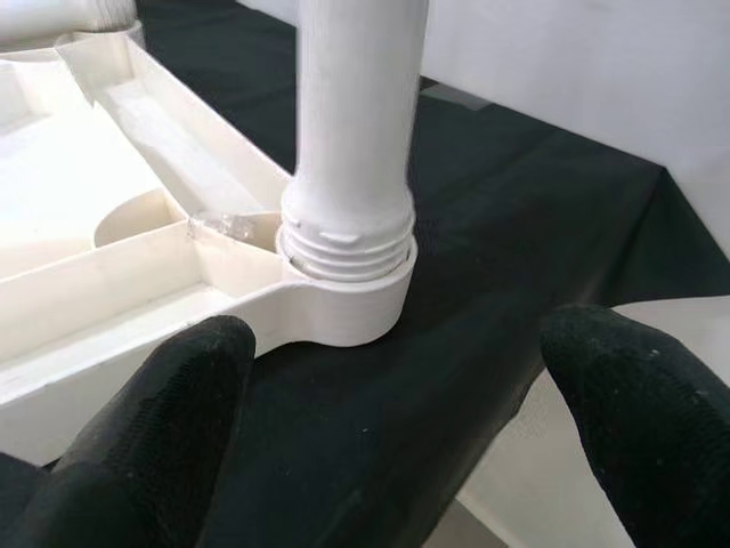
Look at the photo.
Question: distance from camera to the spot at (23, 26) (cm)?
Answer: about 31.2 centimetres

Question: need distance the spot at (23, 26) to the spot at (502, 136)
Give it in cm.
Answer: about 34.3 centimetres

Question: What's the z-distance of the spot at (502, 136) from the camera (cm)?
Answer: about 36.1 centimetres

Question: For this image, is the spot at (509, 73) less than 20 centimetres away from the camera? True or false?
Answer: false

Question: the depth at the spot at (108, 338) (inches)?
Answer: about 7.0 inches

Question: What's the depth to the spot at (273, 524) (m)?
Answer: about 0.143 metres

